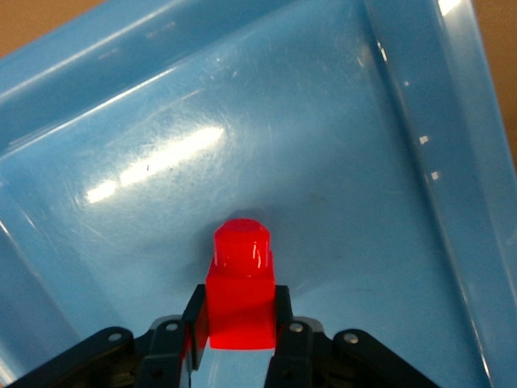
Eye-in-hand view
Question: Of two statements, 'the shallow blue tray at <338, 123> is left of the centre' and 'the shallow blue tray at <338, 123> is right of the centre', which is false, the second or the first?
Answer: the first

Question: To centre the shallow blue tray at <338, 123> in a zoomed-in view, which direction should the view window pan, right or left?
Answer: right

